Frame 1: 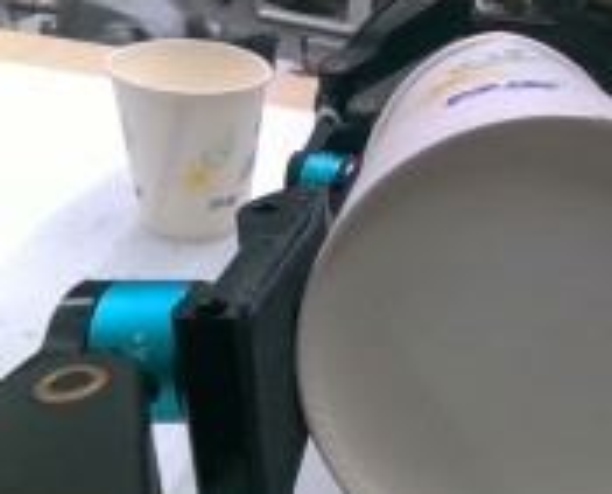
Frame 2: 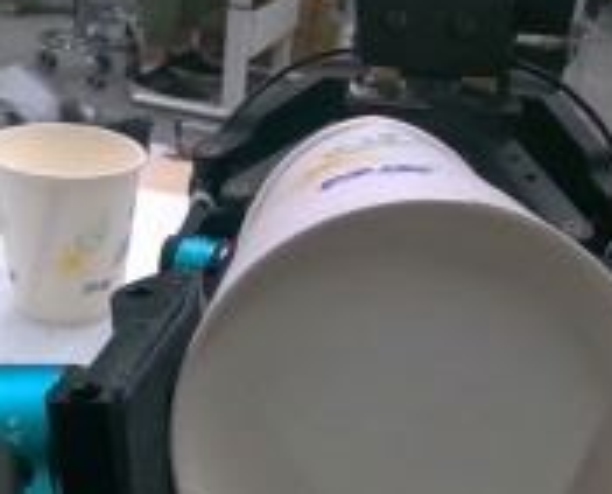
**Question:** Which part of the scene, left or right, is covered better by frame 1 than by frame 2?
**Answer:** left

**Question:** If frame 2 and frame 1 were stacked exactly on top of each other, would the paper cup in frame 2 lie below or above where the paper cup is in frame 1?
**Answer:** below

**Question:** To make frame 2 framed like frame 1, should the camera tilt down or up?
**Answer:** down

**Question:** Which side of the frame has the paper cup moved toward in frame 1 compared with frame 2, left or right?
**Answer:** right

